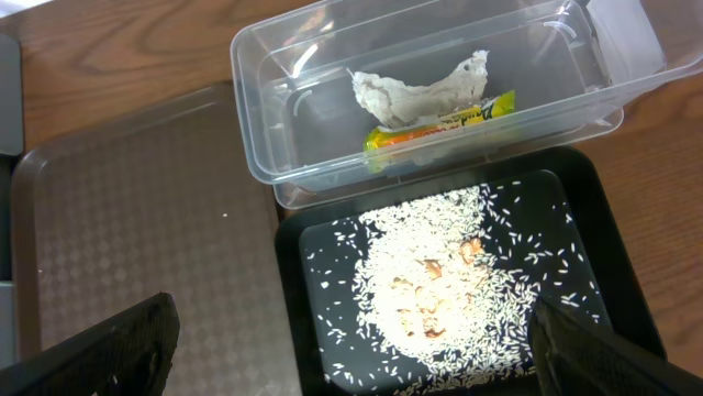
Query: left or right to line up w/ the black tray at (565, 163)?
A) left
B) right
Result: B
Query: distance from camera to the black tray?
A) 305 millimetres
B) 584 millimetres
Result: A
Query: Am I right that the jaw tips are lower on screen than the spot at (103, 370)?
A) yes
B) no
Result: B
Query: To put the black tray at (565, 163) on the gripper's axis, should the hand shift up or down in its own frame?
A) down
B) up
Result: A
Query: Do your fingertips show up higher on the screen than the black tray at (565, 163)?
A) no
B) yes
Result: A
